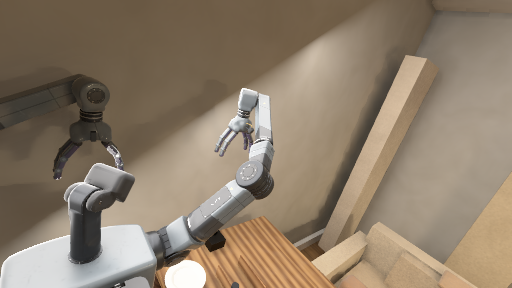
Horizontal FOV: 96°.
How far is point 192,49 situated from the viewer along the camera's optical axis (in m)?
1.02

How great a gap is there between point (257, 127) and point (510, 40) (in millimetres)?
2575

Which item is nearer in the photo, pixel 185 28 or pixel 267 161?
pixel 267 161

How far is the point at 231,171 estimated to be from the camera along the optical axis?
151.6 cm

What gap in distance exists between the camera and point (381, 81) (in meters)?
2.31

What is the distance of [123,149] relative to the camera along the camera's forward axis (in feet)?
3.36

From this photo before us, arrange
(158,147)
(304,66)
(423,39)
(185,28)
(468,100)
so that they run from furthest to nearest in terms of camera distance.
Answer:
1. (423,39)
2. (468,100)
3. (304,66)
4. (158,147)
5. (185,28)

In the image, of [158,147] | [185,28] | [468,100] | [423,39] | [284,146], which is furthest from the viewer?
[423,39]

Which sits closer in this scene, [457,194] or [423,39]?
[457,194]

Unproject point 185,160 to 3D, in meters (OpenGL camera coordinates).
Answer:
(-0.379, -0.089, -1.253)

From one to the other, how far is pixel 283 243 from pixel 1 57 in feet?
5.25

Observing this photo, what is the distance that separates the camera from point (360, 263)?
2187 millimetres

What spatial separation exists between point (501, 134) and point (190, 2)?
2.74 metres

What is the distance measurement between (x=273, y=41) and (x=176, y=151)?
0.79 meters

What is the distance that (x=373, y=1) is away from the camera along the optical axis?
65.88 inches

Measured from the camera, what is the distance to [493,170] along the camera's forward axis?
6.961ft

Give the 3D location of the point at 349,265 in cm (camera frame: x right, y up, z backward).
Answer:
(84.5, -109.8, -210.8)

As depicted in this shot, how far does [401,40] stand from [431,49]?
50.9 centimetres

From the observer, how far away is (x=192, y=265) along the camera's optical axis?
1.24 metres

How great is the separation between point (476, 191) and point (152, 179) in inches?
111.13

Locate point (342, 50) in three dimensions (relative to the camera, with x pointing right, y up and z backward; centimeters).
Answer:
(62.8, 67.9, -169.5)

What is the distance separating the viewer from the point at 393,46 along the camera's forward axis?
214.8cm

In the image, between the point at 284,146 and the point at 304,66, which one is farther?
the point at 284,146
